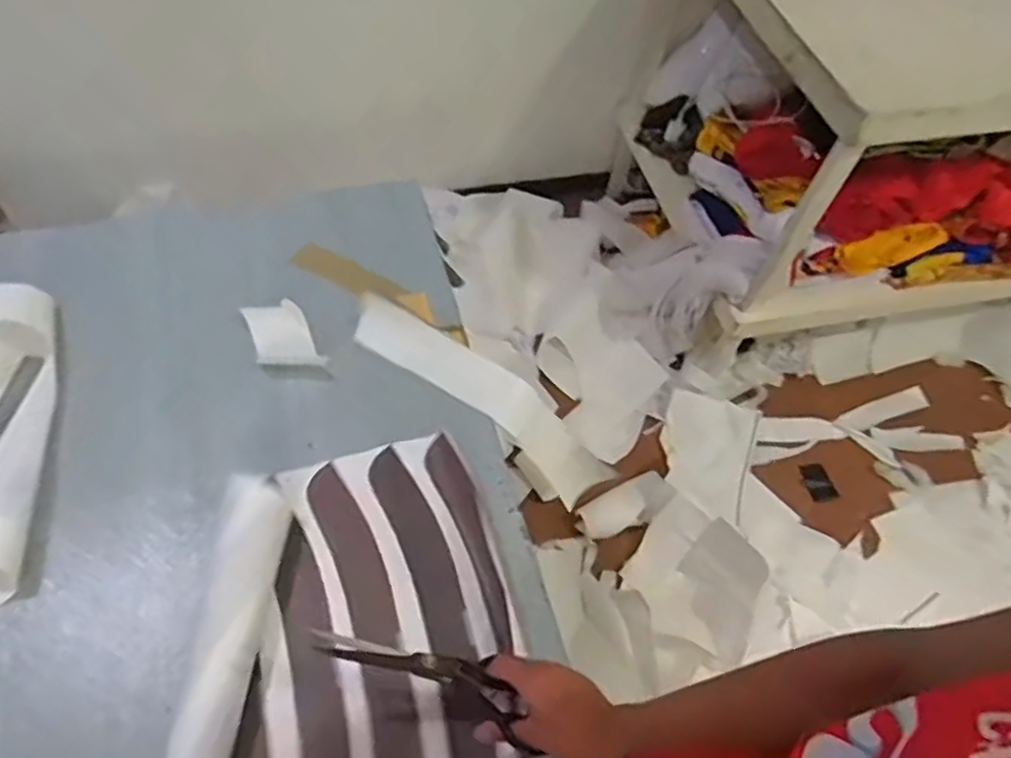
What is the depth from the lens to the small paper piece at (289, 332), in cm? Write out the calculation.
Opposite edges: (240, 310), (326, 365)
Physical span across the line of sight ≈ 13.3 cm
Apparent span = √((326 - 240)² + (365 - 310)²) = 102 px
Focal length ≈ 670 px
Distance = focal length · physical span / apparent span = 670 · 13.3 / 102 = 87.4 cm
